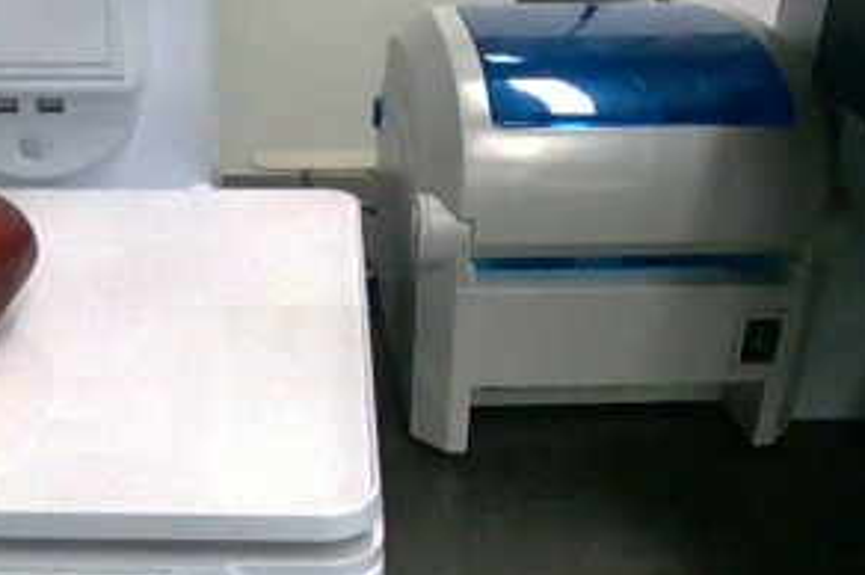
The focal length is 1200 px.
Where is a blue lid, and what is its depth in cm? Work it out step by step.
Location: (540, 60)
Endpoints: (484, 65), (774, 65)
Size in pixels = 774 − 484 = 290 px
Actual size ≈ 11.8 cm
Depth = focal length × actual size / size in pixels = 1200 × 11.8 / 290 = 48.8 cm
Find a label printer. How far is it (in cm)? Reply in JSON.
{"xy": [599, 170], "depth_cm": 48.1}
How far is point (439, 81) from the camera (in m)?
0.507
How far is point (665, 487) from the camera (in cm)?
52.6
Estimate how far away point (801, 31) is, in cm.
51.1
